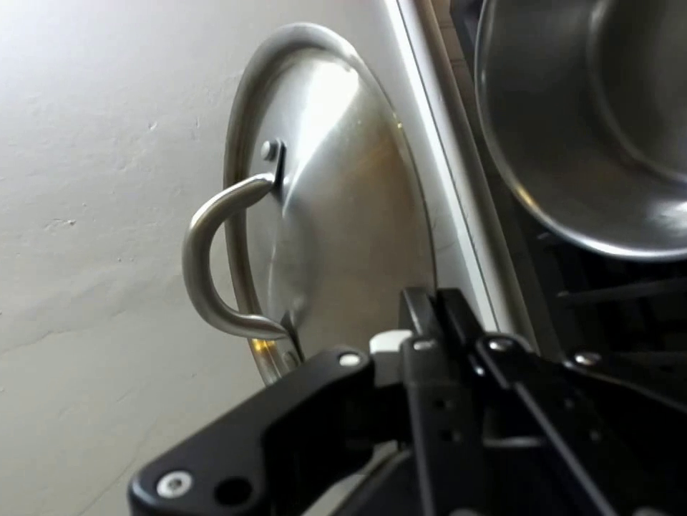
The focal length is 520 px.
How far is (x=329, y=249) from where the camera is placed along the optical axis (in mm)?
221

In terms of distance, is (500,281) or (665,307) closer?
(665,307)

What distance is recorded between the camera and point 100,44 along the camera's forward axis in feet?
1.37

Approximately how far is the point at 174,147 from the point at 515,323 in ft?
1.17

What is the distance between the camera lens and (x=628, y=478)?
0.08m

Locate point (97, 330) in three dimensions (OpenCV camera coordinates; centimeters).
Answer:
(-17.9, 5.2, 38.0)

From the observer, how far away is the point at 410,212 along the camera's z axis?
179 millimetres

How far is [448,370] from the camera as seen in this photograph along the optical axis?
116 mm

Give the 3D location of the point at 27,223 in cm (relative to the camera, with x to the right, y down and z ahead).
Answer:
(-22.7, -2.4, 37.5)

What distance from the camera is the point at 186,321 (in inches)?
15.98

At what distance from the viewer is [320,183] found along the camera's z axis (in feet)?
0.72

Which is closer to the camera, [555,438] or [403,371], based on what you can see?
[555,438]

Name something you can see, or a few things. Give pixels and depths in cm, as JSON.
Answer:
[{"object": "round stainless steel lid", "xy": [348, 214], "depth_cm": 20.8}, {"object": "metal pot", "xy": [656, 136], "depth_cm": 33.6}]

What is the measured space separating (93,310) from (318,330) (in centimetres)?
22.3

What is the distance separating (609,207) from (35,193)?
387 millimetres

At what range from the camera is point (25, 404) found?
1.161ft

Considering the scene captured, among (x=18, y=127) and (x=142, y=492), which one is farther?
(x=18, y=127)

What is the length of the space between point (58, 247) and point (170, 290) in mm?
84
